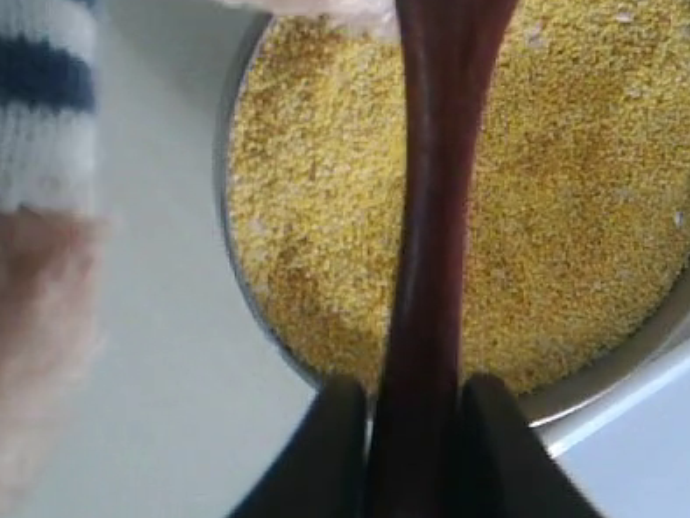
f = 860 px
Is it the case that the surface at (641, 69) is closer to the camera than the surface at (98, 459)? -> Yes
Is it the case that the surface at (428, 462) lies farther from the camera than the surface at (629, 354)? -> No
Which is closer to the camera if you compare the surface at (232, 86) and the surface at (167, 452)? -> The surface at (232, 86)
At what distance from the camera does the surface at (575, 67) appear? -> About 235mm
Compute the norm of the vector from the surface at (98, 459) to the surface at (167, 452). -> About 21mm
